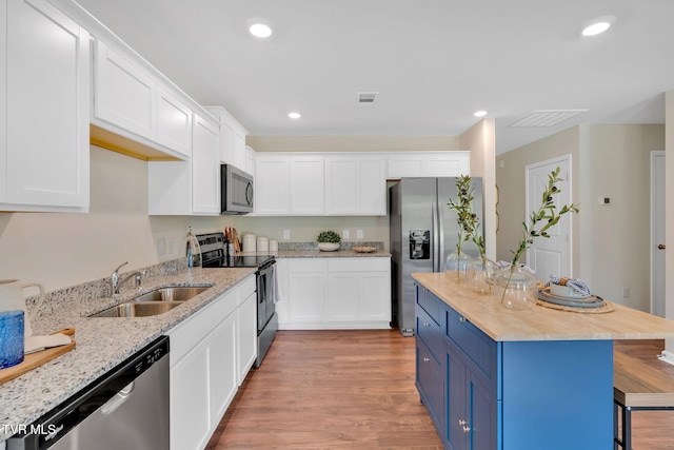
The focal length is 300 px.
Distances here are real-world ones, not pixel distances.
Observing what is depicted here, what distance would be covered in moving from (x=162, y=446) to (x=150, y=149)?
1.61m

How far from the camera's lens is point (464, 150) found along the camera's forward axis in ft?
13.3

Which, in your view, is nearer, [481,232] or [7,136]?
[7,136]

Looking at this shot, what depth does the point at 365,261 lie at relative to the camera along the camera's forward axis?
3645mm

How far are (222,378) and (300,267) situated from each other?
1.80 m

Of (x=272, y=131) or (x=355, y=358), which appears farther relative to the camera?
(x=272, y=131)

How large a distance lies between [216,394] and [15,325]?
1.21m

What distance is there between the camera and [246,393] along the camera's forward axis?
2359mm

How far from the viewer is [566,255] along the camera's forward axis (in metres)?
4.19

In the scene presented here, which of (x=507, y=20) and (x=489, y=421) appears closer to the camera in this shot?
(x=489, y=421)

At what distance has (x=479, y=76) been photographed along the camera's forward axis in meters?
2.51

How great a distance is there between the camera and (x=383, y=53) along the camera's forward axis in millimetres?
2156

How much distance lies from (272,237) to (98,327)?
2.98 meters

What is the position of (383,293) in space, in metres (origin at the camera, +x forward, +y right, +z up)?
(3.64, 0.56, -0.82)

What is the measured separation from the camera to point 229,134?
3053mm

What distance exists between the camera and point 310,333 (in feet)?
11.7

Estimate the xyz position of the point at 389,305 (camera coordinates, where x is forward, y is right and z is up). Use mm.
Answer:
(3646, 626, -961)

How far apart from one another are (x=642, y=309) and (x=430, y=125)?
3546mm

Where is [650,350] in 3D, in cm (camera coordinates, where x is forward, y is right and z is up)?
(307, 317, -127)

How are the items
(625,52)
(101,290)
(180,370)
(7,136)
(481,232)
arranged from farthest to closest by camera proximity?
1. (481,232)
2. (625,52)
3. (101,290)
4. (180,370)
5. (7,136)

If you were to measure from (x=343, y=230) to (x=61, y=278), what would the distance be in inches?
121

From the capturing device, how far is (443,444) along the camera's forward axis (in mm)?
1689

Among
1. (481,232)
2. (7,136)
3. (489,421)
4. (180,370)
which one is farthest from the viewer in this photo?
(481,232)
